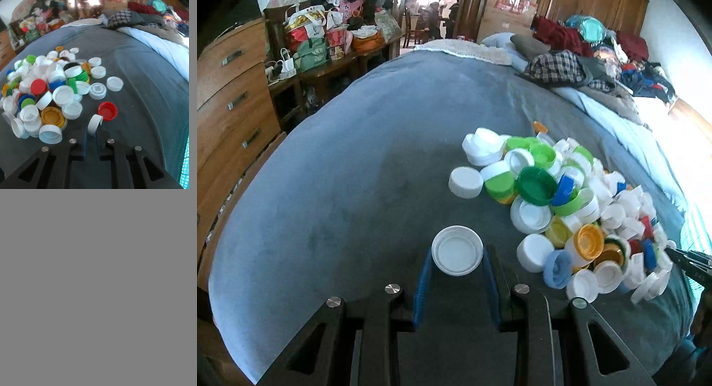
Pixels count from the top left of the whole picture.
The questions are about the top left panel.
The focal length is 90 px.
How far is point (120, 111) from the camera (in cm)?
14.3
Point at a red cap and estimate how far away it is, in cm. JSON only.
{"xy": [107, 111], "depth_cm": 14.0}
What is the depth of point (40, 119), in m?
0.110
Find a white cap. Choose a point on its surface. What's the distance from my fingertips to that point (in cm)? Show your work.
Where the fingertips would meet: at (90, 125), depth ≈ 12.9 cm
White cap: at (94, 125), depth ≈ 10.8 cm
Forward = object depth - fingertip depth = 10.8 - 12.9 = -2.1 cm
Right of the fingertips ≈ 0.5 cm
Down from the fingertips ≈ -0.6 cm
Distance = √(forward² + right² + down²) = √((-2.1)² + 0.5² + (-0.6)²) = 2.2 cm
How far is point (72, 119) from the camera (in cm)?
13.6
